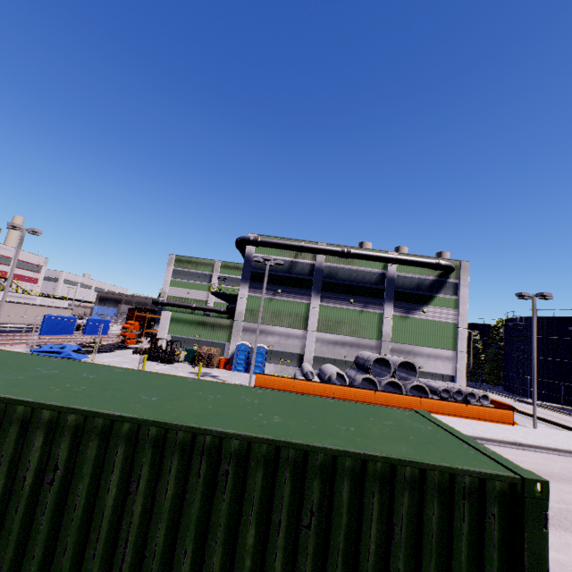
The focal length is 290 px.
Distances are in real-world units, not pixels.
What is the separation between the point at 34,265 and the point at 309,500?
9249 cm

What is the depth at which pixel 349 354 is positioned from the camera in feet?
100

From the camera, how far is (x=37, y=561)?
2385 mm

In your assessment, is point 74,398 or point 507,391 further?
point 507,391

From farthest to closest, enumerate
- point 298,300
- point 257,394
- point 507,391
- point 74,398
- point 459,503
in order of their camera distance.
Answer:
point 507,391 > point 298,300 > point 257,394 > point 74,398 > point 459,503

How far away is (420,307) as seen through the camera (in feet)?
103

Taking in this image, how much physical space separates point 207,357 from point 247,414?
91.1 feet

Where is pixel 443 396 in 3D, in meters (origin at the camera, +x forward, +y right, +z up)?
(24.58, 13.56, -9.49)

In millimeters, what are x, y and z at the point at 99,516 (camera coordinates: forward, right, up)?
(2414, -1573, -1943)

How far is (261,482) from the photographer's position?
246cm

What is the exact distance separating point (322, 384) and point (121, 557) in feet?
65.6

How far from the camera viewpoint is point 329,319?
31219 millimetres

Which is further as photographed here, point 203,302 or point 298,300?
point 203,302

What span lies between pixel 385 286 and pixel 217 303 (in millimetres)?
27785

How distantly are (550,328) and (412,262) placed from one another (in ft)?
95.2

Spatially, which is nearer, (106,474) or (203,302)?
(106,474)

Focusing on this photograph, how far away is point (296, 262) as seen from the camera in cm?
3244

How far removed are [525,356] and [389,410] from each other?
178ft

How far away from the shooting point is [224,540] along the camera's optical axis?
2.39 metres

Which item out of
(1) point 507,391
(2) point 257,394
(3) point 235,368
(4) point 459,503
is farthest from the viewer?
(1) point 507,391

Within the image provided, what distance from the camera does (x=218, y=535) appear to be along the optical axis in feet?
7.79

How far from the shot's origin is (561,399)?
35.7 meters

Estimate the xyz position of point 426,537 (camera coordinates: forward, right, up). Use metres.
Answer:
(2.33, 1.15, -2.05)
